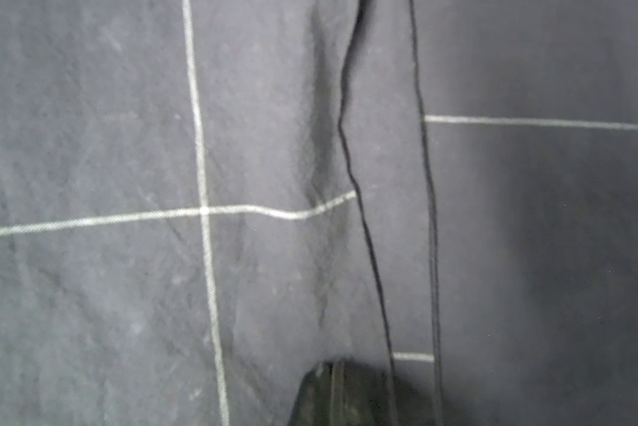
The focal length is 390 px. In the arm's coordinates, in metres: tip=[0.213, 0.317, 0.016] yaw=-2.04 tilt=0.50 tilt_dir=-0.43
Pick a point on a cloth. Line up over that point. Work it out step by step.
Cloth: pixel (200, 114)
Spot straight below the gripper: (328, 382)
Offset right in the image ≈ -0.030 m
Offset up in the image ≈ 0.060 m
Image right, in the arm's axes = (cos(yaw), sin(yaw)) = (cos(-2.04), sin(-2.04)) = (-0.452, -0.892)
Image up, in the arm's axes = (-sin(yaw), cos(yaw)) = (0.892, -0.452)
Move = offset right * image right + offset up * image up = -0.030 * (-0.452, -0.892) + 0.060 * (0.892, -0.452) = (0.067, 0.000) m
Target = tip + move = (0.213, 0.317) + (0.067, 0.000) = (0.280, 0.317) m
Distance to move = sqrt(0.067^2 + 0.000^2) = 0.067 m
Already lined up (within 0.02 m)? 0.067 >= 0.02, so no
